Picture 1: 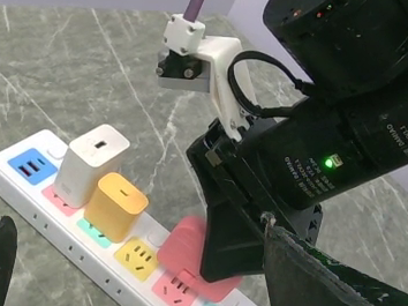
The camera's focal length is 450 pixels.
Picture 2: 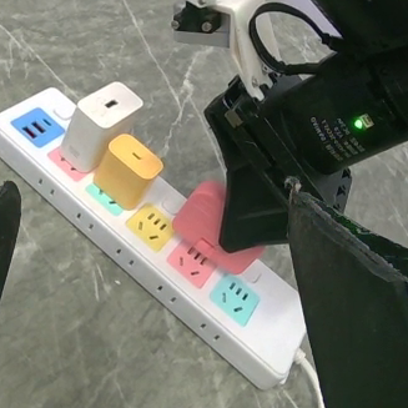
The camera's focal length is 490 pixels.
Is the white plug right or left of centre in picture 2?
Left
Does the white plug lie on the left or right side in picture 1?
Left
